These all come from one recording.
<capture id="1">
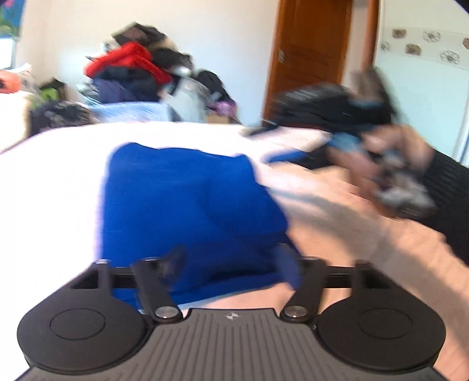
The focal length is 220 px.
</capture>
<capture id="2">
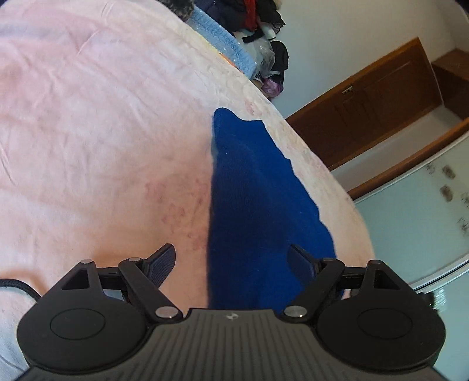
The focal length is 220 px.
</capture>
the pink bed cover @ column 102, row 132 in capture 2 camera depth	5.6 in
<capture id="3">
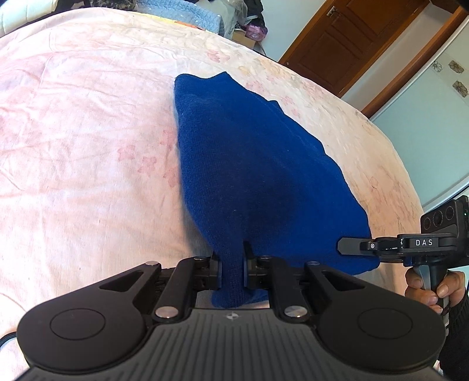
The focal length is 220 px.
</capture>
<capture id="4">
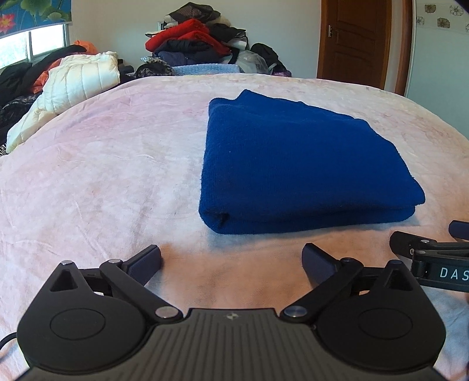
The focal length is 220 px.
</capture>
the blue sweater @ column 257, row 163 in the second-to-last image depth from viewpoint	7.4 in
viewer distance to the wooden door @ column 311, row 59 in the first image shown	75.5 in
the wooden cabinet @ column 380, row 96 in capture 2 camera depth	71.0 in
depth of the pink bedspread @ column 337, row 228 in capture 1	9.9 in
